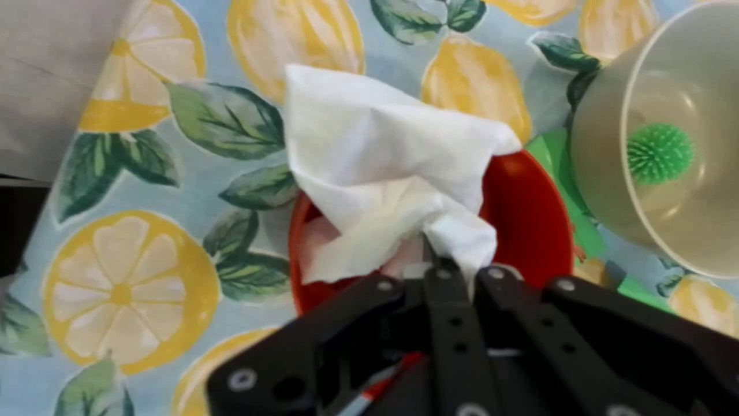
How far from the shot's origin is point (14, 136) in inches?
33.15

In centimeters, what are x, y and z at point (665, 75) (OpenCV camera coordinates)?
(18.7, -8.5, 26.8)

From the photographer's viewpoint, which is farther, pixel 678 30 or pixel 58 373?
pixel 678 30

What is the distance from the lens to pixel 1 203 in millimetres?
436

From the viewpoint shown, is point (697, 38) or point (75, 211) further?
point (697, 38)

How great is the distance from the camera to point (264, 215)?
0.22 meters

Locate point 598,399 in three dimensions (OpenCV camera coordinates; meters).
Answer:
(0.039, 0.033, 0.073)

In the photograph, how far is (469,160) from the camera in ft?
0.50

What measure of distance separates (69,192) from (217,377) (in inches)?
6.48

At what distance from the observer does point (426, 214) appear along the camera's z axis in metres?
0.15

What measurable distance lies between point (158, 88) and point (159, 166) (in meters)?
0.04

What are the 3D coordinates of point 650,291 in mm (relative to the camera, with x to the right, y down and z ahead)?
(185, 55, 280)

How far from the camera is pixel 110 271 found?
0.662 ft

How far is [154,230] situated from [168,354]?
63mm

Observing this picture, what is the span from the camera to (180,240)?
210 millimetres

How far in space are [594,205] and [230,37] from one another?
223 mm

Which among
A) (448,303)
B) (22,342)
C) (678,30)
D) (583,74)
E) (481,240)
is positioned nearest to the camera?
(448,303)

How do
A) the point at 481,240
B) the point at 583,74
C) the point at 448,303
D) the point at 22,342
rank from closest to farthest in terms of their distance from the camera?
the point at 448,303
the point at 481,240
the point at 22,342
the point at 583,74

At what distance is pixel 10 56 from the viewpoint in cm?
83.2

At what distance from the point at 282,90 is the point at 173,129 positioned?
5.8 centimetres

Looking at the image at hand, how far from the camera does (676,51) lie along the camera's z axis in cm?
25.0

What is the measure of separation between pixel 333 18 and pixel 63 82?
88.3 cm

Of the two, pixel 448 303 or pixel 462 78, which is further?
pixel 462 78
